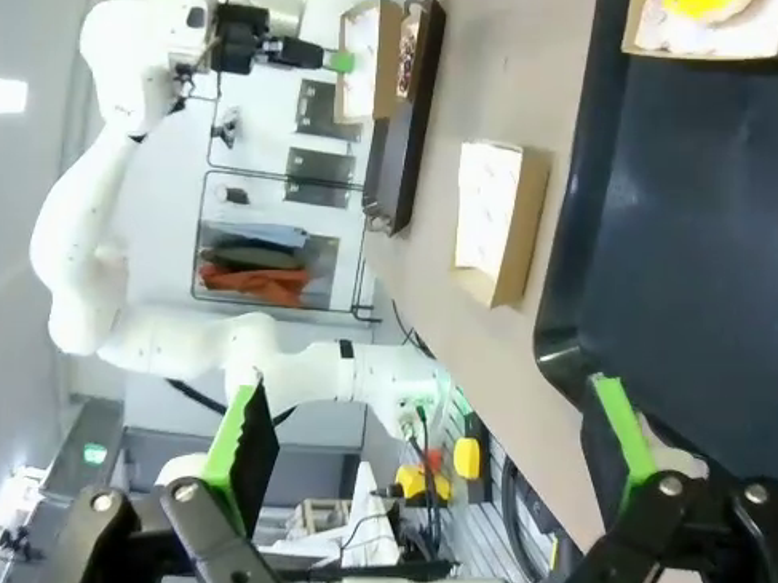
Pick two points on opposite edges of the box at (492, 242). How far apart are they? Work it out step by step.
True size ~ 14.8 cm
Opposite edges: (483, 305), (507, 145)
Apparent size = sqrt((507 - 483)**2 + (305 - 145)**2) = 162 px
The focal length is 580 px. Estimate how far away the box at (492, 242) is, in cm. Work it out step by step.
Depth = focal length * true size / apparent size = 580 * 14.8 / 162 = 53.0 cm
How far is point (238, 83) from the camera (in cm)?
407.4
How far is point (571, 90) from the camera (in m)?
0.459
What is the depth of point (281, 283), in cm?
419.1
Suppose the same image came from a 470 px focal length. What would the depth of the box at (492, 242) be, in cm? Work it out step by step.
Depth = focal length * true size / apparent size = 470 * 14.8 / 162 = 42.9 cm
